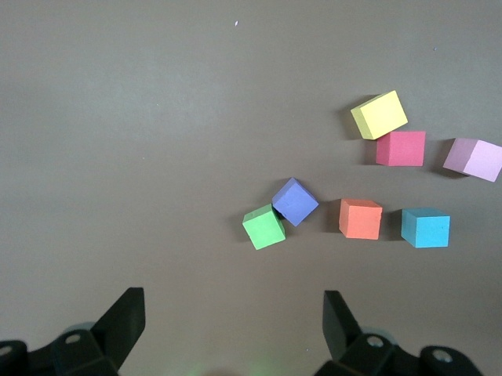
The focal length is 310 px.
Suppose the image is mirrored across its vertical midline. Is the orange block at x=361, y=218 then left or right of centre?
Left.
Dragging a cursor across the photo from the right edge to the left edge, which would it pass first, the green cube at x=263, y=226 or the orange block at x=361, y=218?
The orange block.
